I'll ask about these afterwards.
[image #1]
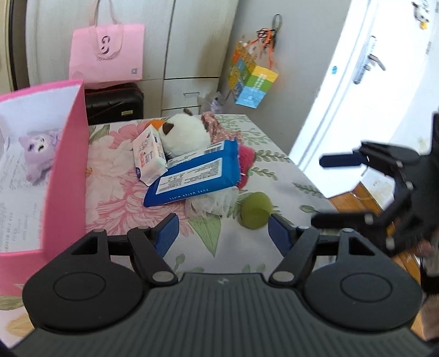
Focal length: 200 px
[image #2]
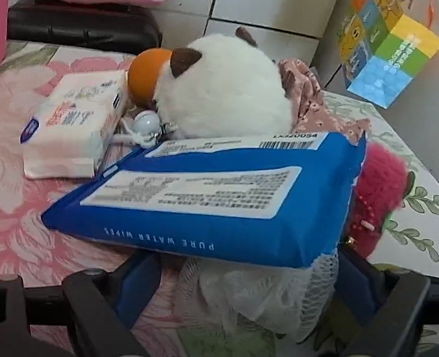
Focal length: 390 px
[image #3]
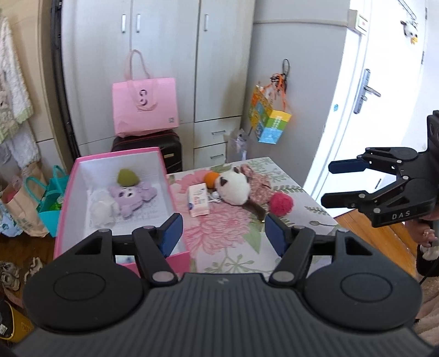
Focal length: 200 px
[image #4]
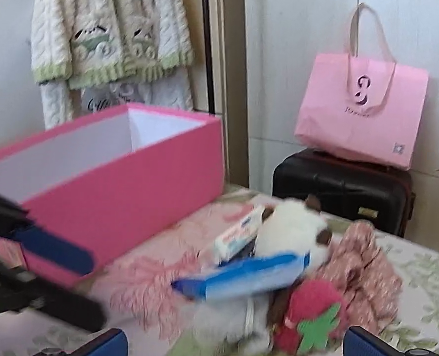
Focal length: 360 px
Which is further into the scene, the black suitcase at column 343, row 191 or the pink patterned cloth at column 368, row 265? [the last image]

The black suitcase.

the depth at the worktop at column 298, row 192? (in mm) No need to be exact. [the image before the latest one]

Approx. 546 millimetres.

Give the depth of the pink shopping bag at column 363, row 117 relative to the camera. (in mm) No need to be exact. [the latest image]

Approx. 855 millimetres.

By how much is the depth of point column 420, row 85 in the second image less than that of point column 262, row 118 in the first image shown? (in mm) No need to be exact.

193 millimetres.

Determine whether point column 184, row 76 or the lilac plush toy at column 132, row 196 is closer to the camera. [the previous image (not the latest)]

The lilac plush toy at column 132, row 196.

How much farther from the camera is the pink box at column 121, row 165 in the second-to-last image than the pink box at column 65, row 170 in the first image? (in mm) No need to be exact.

283 millimetres.

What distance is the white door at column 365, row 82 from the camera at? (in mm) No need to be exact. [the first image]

Approx. 623 millimetres.

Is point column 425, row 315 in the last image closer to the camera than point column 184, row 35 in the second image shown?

Yes.

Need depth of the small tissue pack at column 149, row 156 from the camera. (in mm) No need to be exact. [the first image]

Approx. 263 millimetres.

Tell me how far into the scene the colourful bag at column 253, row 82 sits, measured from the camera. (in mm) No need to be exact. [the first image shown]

Approx. 737 millimetres.

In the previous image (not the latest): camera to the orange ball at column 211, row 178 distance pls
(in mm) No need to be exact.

Approx. 509 millimetres.

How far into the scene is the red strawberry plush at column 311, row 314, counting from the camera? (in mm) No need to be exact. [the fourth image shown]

Approx. 232 millimetres.

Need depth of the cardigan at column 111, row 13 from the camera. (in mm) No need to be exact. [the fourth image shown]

Approx. 1069 millimetres.

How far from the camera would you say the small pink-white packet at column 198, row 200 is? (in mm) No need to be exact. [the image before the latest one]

Approx. 454 millimetres.

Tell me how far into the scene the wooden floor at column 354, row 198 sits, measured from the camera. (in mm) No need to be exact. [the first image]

Approx. 1370 millimetres.

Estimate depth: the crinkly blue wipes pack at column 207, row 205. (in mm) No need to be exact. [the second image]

Approx. 137 millimetres.

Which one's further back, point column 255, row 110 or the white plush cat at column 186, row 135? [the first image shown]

Point column 255, row 110.

